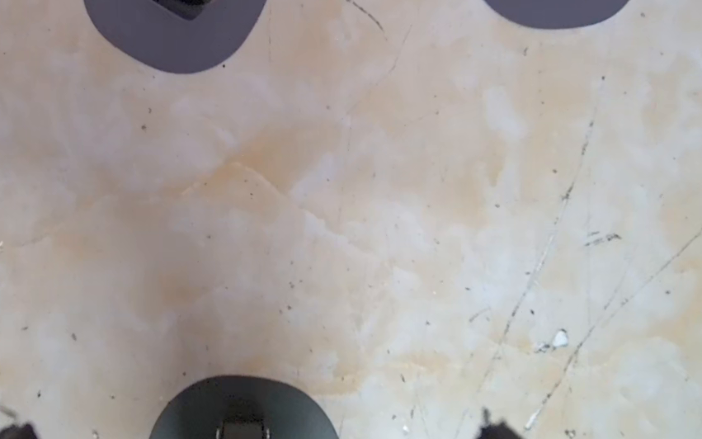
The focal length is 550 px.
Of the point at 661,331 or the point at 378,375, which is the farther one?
the point at 661,331

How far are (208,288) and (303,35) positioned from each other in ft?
0.371

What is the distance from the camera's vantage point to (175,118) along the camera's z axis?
235mm

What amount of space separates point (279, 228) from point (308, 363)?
54 millimetres

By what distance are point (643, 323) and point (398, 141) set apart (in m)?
0.126

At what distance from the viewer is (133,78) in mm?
231

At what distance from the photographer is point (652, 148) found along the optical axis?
275 mm

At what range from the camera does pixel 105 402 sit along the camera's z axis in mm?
229

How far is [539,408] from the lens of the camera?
263 millimetres

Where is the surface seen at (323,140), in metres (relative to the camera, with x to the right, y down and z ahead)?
(-0.014, -0.033, 0.248)

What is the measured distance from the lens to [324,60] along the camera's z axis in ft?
0.814

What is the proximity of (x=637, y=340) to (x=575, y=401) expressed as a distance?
37mm

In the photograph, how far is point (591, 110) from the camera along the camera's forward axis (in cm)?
27.1

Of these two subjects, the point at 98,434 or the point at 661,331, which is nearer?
the point at 98,434

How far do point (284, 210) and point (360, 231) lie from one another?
0.034 meters

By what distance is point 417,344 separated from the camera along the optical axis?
0.254 metres

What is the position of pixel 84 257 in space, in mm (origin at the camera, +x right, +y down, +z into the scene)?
(-115, 15, 227)

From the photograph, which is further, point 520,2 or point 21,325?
point 520,2

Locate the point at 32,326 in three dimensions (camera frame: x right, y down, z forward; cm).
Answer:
(-13.5, 4.3, 22.3)

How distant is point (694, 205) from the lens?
0.913ft

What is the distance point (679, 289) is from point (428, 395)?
0.118m
